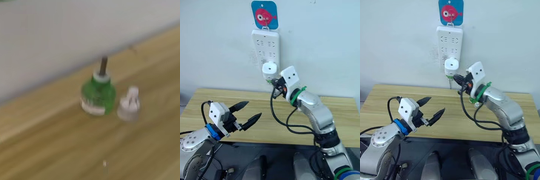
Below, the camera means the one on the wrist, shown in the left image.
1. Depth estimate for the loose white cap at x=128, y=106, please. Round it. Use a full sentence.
Seen from the camera, the loose white cap at x=128, y=106 lies at a depth of 0.37 m.
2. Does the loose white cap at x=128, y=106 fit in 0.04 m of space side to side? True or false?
True
